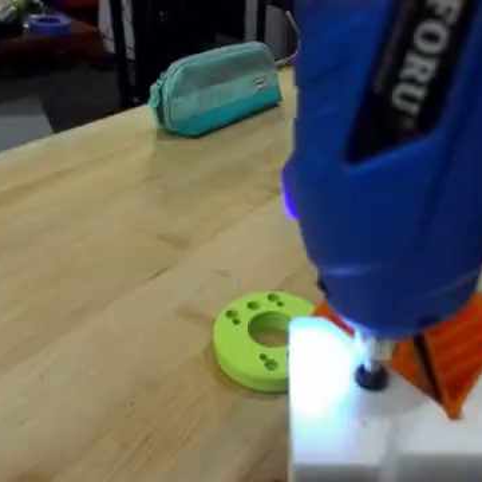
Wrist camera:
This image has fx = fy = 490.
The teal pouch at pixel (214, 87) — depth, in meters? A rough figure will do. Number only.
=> 0.64
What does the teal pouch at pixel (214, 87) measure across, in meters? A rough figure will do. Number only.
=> 0.09
